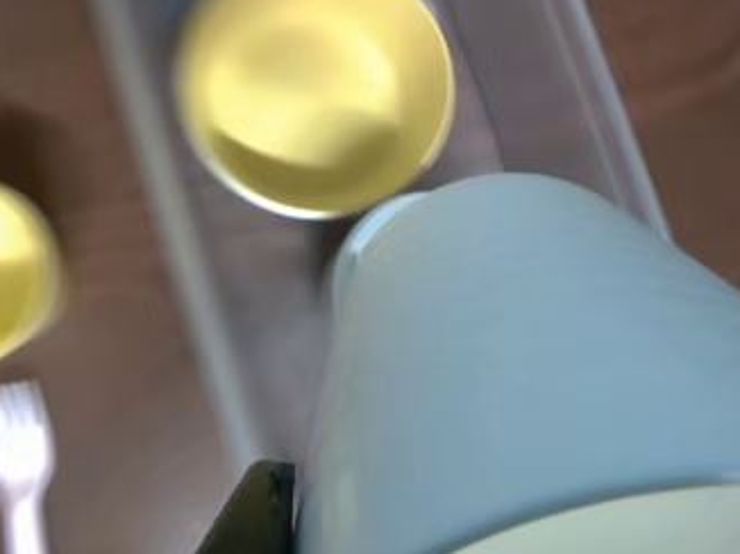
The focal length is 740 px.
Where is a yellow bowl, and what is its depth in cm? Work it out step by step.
Location: (314, 69)
Endpoints: (178, 81), (452, 81)
Apparent size = 452 - 178 = 274 px
Physical size ≈ 11.6 cm
Distance = focal length · physical size / apparent size = 740 · 11.6 / 274 = 31.3 cm
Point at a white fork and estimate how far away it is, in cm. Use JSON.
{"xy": [17, 418], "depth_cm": 34.8}
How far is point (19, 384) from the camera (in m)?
0.351
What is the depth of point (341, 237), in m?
0.371
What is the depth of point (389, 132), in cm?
32.6
